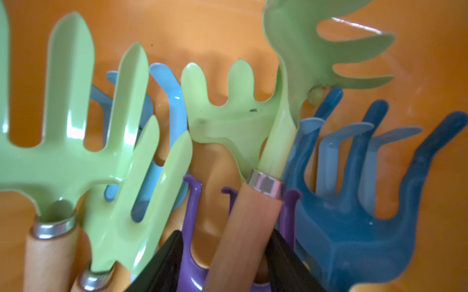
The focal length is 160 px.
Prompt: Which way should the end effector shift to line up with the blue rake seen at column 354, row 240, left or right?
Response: For the blue rake seen at column 354, row 240, it's right.

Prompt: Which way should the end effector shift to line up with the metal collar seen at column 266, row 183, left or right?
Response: For the metal collar seen at column 266, row 183, it's right.

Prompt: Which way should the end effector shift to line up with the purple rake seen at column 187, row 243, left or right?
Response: For the purple rake seen at column 187, row 243, it's left.

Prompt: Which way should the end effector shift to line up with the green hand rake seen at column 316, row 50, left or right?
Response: For the green hand rake seen at column 316, row 50, it's right.

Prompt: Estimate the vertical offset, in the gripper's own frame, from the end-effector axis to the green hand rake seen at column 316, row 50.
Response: The TCP, moving up or down in gripper coordinates to center on the green hand rake seen at column 316, row 50, needs to go 0.091 m up.

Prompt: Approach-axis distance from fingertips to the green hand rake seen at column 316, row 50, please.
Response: Approx. 0.040 m.

